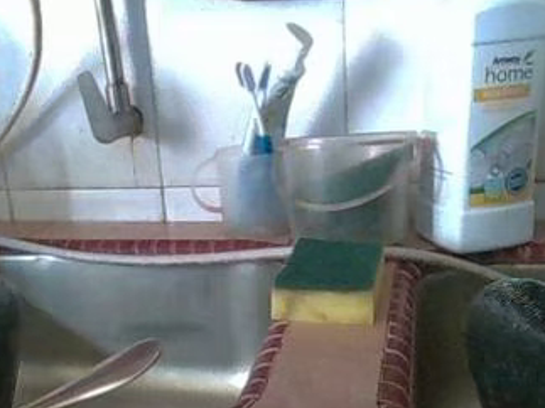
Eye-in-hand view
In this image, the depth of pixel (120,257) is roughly 62.6 cm.
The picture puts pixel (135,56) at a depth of 67.3 cm.
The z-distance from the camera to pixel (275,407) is 34.4 cm.
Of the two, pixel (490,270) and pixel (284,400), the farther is pixel (490,270).
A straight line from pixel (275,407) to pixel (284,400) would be 0.9 cm long.
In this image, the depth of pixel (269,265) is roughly 58.5 cm.
